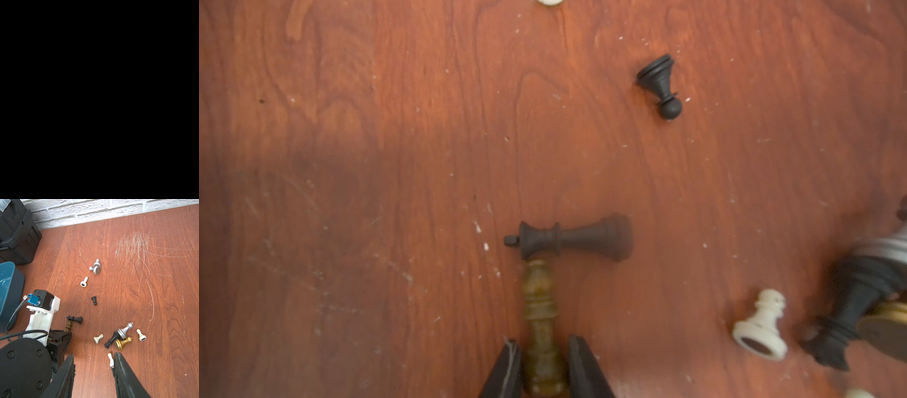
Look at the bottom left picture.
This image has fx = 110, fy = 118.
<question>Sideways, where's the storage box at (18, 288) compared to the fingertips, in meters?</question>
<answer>From here, 0.276 meters left.</answer>
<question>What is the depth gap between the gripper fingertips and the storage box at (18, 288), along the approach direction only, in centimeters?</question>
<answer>Estimated 30.1 centimeters.</answer>
